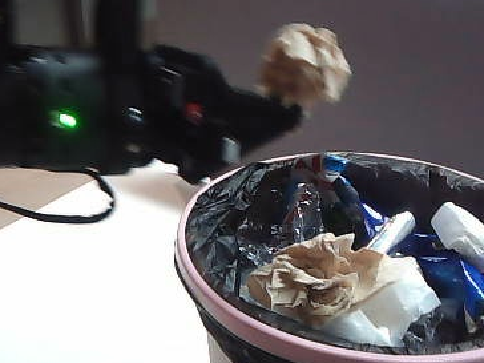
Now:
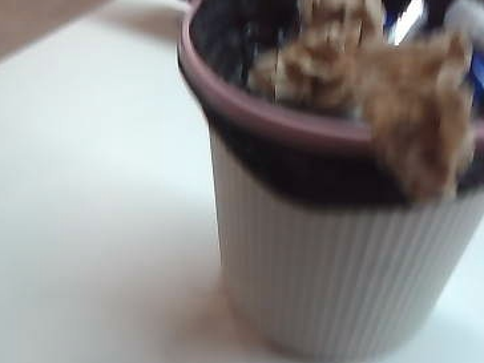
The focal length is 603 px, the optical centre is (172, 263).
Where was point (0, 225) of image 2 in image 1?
out of view
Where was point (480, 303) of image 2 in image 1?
out of view
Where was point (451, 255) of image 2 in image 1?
out of view
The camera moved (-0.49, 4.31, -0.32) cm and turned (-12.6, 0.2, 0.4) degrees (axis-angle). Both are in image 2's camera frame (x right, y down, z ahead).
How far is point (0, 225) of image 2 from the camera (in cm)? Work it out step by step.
Match in image 1: out of view, so can't triangulate
Depth by eye ≈ 66.7 cm
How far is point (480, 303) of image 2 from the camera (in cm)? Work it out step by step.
Match in image 1: out of view, so can't triangulate
Depth by eye ≈ 55.2 cm
